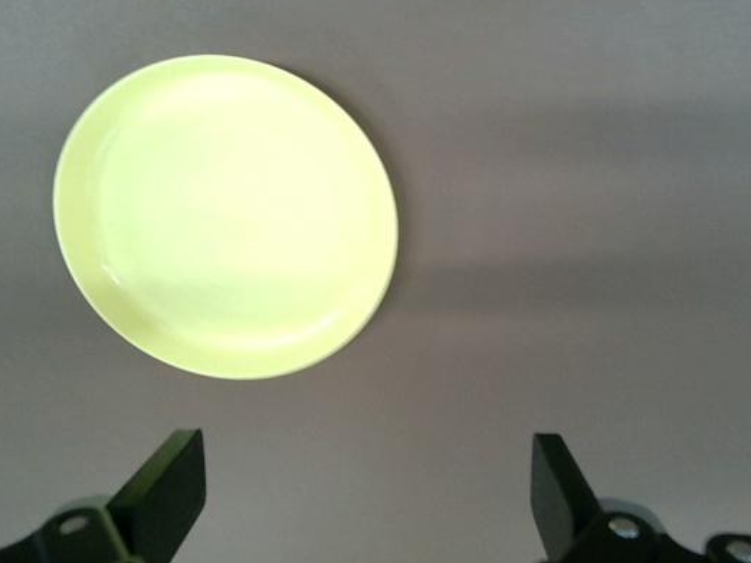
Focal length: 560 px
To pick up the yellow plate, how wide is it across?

About 18.7 centimetres.

